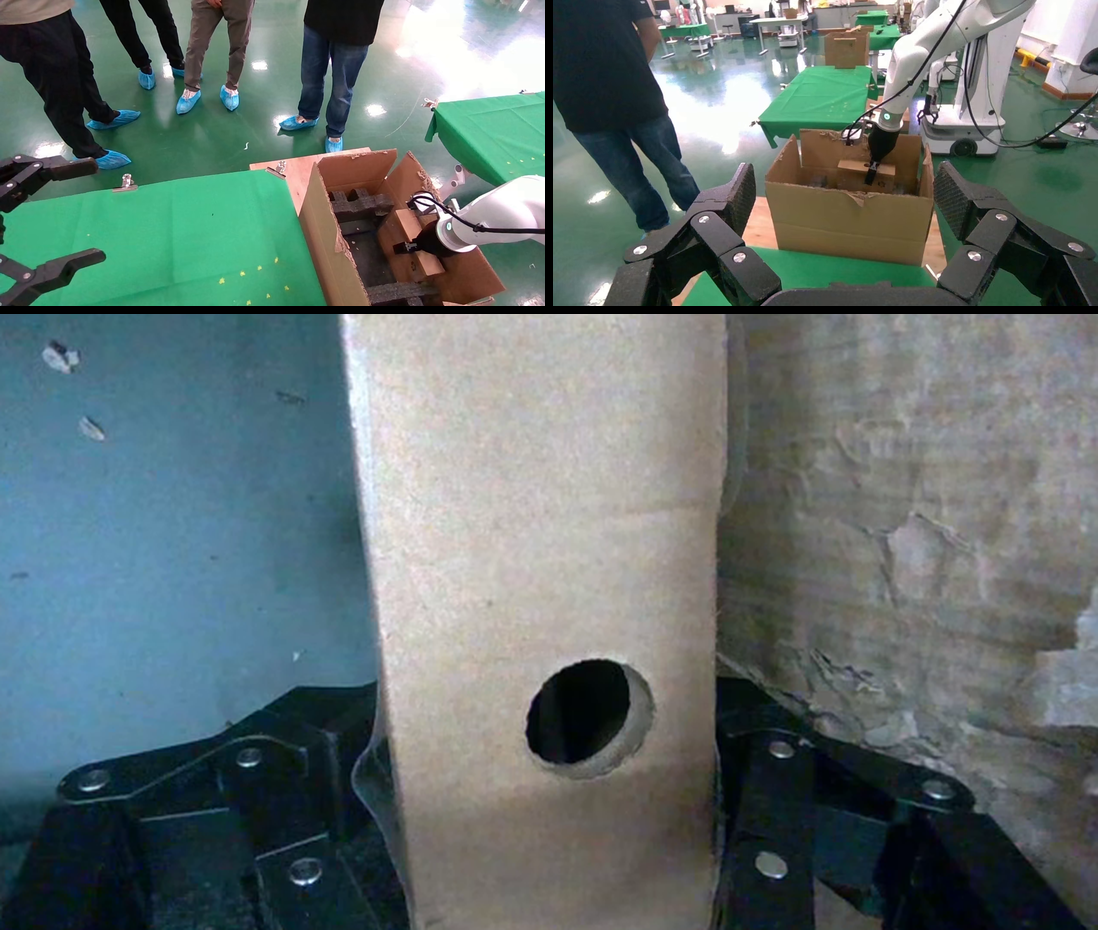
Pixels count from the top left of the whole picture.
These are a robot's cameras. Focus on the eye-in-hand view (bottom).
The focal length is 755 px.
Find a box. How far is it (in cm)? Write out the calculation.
Pixel: (541, 555)
Opposite edges: (374, 598), (716, 598)
Apparent size = 716 − 374 = 342 px
Physical size ≈ 5.1 cm
Depth = focal length × physical size / apparent size = 755 × 5.1 / 342 = 11.3 cm
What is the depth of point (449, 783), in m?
0.11
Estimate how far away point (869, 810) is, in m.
0.11
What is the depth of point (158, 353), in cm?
23.4
